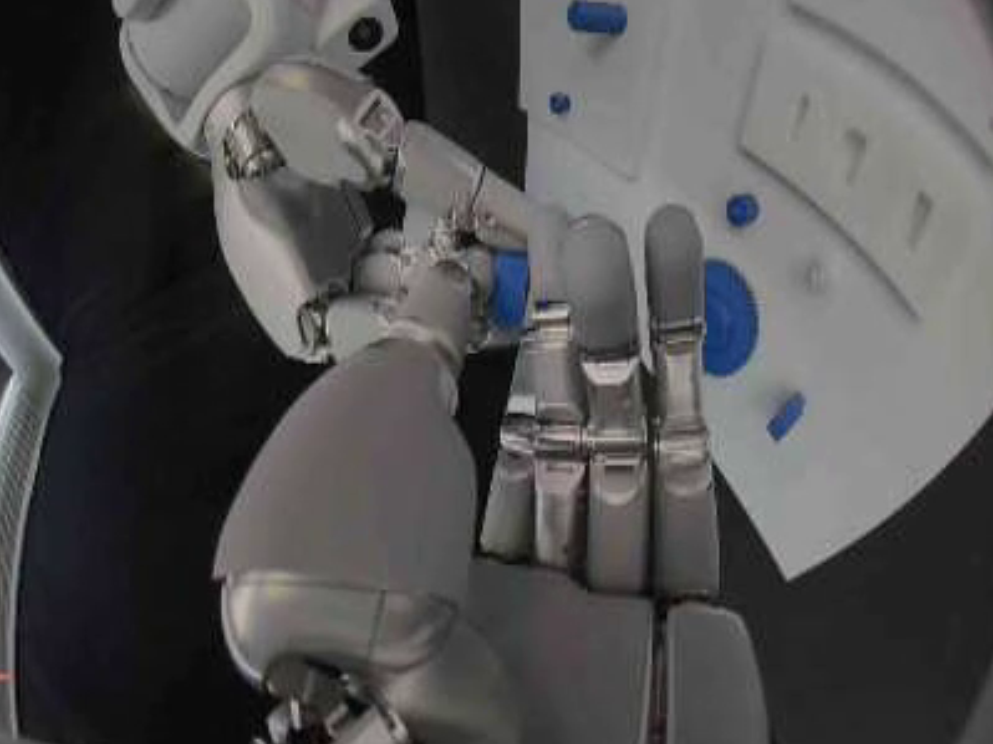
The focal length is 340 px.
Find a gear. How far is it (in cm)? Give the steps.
Location: (725, 319)
Edges: (731, 267), (731, 374)
Apparent size = 374 - 267 = 107 px
True size ≈ 5.0 cm
Distance from the camera = focal length * true size / apparent size = 340 * 5.0 / 107 = 15.9 cm
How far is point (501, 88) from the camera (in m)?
0.325
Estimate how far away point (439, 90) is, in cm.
49.0
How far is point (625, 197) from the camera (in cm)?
21.7
